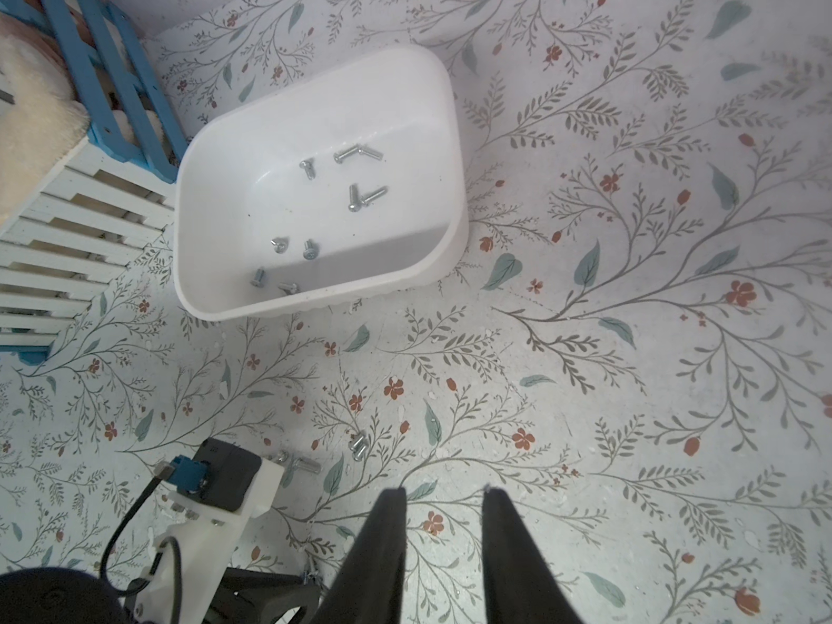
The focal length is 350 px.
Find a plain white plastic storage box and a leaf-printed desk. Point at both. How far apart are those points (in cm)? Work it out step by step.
Plain white plastic storage box: at (456, 165), depth ~ 22.6 cm
Leaf-printed desk: at (652, 382), depth ~ 23.3 cm
Gap in the image plane ~ 18.4 cm
Depth gap = 23.3 - 22.6 = 0.7 cm
Straight-line distance = sqrt(gap in the image plane**2 + depth gap**2) = sqrt(18.4**2 + 0.7**2) = 18.4 cm
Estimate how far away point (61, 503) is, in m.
0.39
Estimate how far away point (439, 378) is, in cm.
27.9
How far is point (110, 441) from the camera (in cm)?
37.9
